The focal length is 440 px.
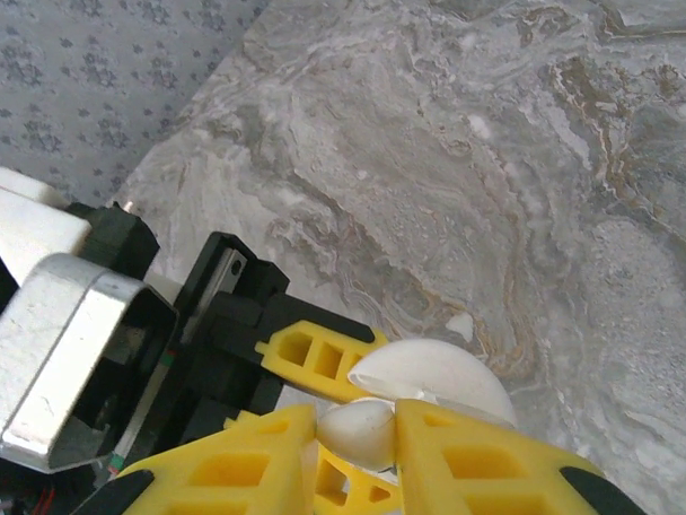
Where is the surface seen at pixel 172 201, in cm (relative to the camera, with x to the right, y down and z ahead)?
(-21.3, -7.0, 55.3)

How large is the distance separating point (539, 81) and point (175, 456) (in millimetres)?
403

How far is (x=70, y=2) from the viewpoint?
54.7 centimetres

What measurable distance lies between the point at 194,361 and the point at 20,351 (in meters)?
0.063

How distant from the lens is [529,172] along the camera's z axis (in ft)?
1.118

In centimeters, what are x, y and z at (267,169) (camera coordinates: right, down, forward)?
(-8.3, -9.7, 49.1)

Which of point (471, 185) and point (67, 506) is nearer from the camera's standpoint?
point (471, 185)

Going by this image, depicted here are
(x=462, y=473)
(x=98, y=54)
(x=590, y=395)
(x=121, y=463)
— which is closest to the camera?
(x=462, y=473)

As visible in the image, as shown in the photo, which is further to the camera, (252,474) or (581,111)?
(581,111)

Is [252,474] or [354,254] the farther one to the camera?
[354,254]

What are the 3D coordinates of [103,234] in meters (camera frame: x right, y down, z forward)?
(-0.059, -0.006, 0.108)

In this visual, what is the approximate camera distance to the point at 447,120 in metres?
0.402

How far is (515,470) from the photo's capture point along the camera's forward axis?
0.066 metres

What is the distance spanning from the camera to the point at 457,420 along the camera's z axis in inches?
3.11

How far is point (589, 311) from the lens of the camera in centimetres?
28.0

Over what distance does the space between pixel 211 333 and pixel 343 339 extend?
4.5 cm

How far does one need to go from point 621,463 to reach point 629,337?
7.3cm

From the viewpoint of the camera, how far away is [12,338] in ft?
0.298

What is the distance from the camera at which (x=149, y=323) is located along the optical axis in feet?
0.372

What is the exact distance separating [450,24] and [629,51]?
17.9 centimetres

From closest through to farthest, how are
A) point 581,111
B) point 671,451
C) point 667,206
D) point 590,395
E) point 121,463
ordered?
1. point 121,463
2. point 671,451
3. point 590,395
4. point 667,206
5. point 581,111

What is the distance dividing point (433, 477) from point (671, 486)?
247 mm

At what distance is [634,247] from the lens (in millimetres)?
283
